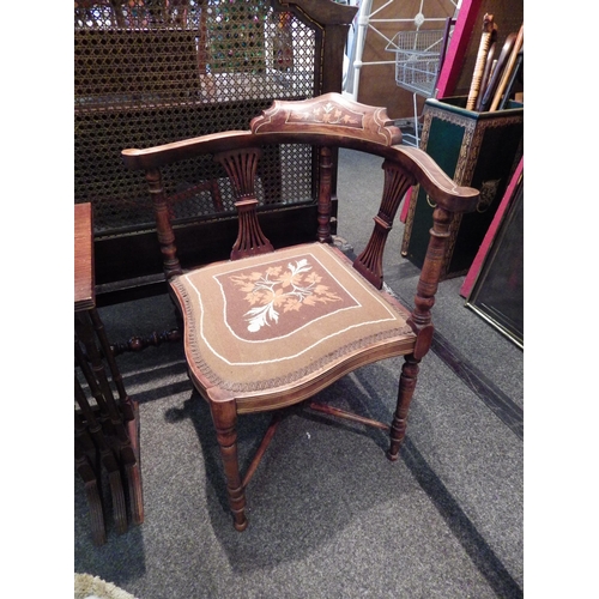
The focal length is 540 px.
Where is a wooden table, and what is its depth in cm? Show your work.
Location: (101, 400)
Edge pixels: (77, 204), (120, 532)
Size in the image = √((120 − 77)² + (532 − 204)²) = 331 px
Actual size ≈ 64.4 cm
Depth = focal length × actual size ÷ size in the image = 540 × 64.4 ÷ 331 = 105.1 cm
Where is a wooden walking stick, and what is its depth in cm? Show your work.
Location: (480, 60)
Edge pixels: (470, 109), (491, 14)
Size in the image = √((491 − 470)² + (109 − 14)²) = 97 px
Actual size ≈ 25.6 cm
Depth = focal length × actual size ÷ size in the image = 540 × 25.6 ÷ 97 = 142.5 cm
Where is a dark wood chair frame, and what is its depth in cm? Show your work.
Location: (367, 262)
Edge pixels: (241, 528), (320, 97)
Size in the image = √((320 − 241)² + (528 − 97)²) = 438 px
Actual size ≈ 85.5 cm
Depth = focal length × actual size ÷ size in the image = 540 × 85.5 ÷ 438 = 105.4 cm
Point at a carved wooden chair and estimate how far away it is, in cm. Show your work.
Location: (306, 284)
Edge pixels: (237, 528), (349, 101)
Size in the image = √((349 − 237)² + (528 − 101)²) = 441 px
Actual size ≈ 80.8 cm
Depth = focal length × actual size ÷ size in the image = 540 × 80.8 ÷ 441 = 98.9 cm
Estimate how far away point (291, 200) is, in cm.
136.2
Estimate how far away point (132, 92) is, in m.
1.119
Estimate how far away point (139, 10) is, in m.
1.050
